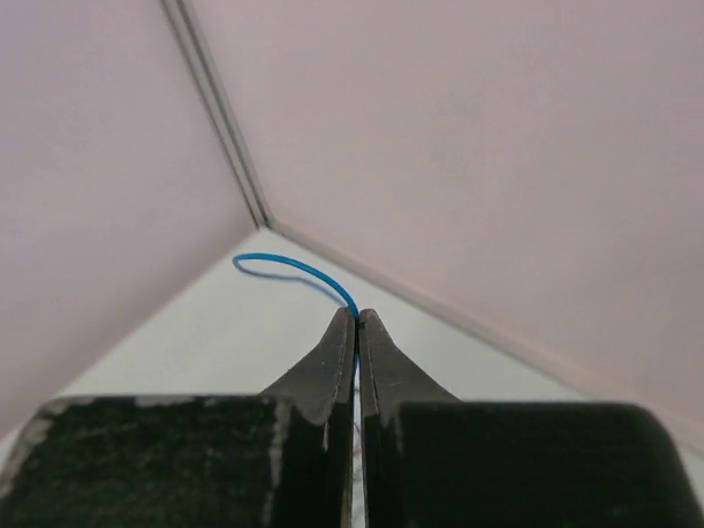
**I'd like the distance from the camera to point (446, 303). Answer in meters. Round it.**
0.64

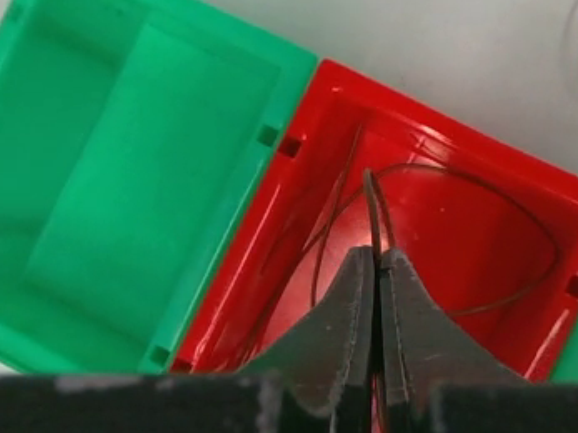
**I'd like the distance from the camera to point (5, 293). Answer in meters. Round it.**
0.32

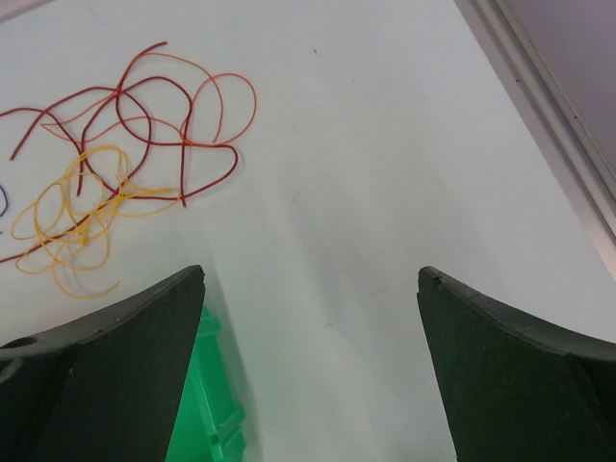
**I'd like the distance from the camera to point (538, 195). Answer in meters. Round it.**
0.38

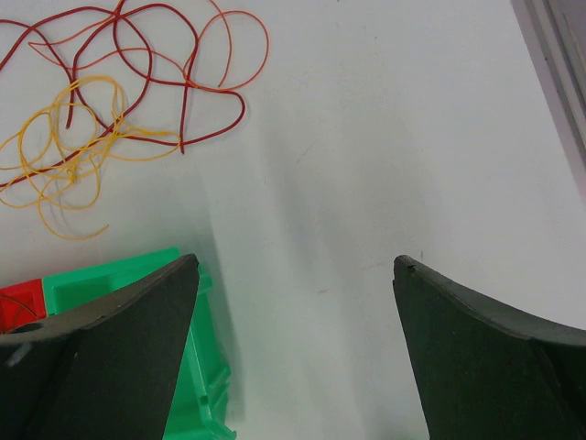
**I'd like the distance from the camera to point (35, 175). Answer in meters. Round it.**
0.39

